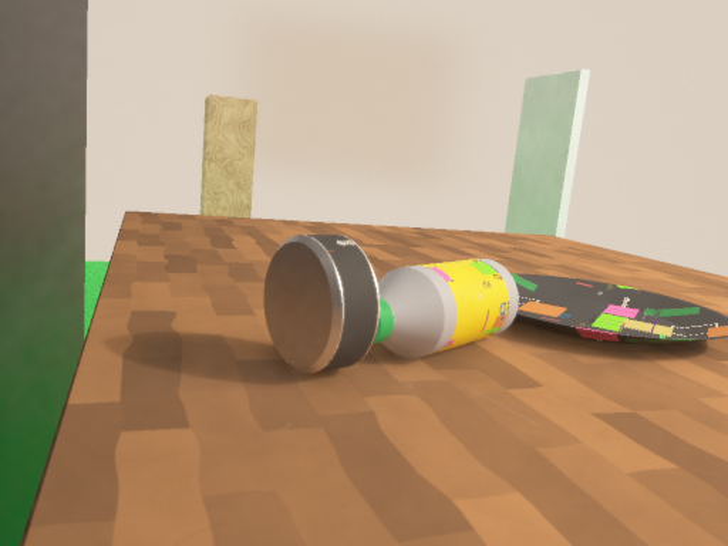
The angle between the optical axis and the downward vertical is 80°.
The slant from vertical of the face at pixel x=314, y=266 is 2°.
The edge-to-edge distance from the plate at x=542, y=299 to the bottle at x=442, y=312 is 2 centimetres.
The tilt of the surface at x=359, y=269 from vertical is 41°.
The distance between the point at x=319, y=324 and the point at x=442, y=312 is 9 centimetres.
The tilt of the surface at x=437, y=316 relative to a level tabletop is 81°.
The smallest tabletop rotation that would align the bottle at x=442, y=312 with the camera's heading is 41°.
